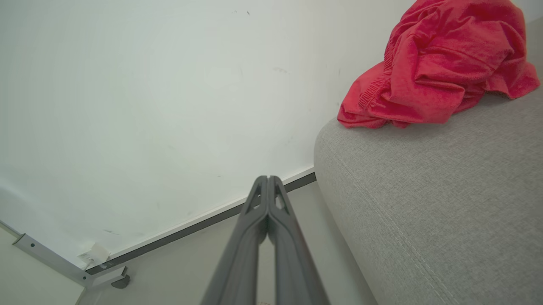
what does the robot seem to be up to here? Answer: probably picking up laundry
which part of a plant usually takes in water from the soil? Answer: the roots
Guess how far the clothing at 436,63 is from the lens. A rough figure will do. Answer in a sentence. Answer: I'd say 232 millimetres.
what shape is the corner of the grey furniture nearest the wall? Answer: it's rounded.
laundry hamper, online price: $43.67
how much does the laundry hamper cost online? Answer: the laundry hamper costs $43.67.
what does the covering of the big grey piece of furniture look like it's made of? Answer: woven fabric
